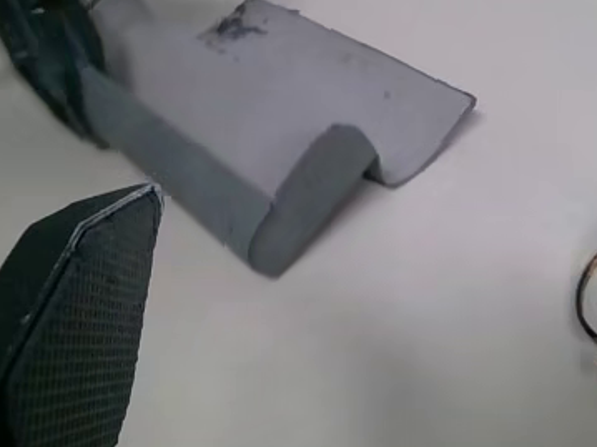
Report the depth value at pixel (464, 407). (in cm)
About 18.8 cm.
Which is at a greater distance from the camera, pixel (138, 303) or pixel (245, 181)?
Pixel (245, 181).
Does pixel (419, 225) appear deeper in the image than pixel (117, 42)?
Nope.
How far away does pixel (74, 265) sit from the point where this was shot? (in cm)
About 7.2 cm.
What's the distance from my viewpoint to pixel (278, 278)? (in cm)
About 23.0 cm.
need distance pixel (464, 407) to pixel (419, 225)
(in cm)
About 7.2 cm.
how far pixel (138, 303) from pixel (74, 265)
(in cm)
About 2.2 cm.
